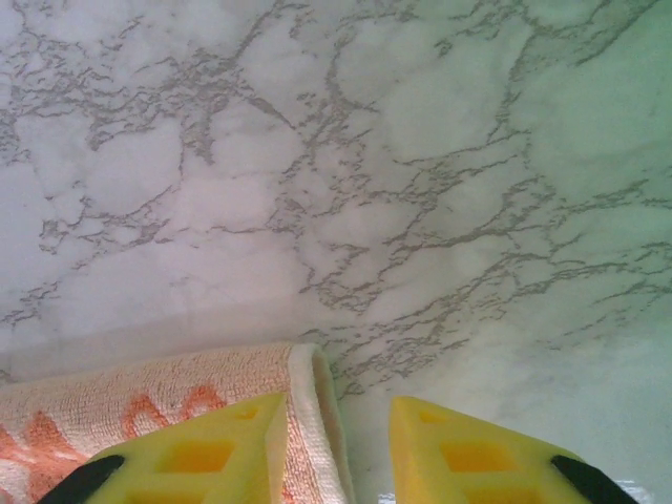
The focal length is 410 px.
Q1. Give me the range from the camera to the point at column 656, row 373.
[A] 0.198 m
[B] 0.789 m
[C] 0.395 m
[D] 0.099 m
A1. D

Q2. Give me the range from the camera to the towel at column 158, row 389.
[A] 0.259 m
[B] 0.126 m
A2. B

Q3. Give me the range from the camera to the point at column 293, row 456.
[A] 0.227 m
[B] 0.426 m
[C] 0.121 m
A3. C

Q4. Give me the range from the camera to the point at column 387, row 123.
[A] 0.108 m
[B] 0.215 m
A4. A

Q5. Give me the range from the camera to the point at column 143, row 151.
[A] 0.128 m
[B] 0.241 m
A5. A

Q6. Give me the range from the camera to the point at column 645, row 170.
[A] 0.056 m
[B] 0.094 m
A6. B

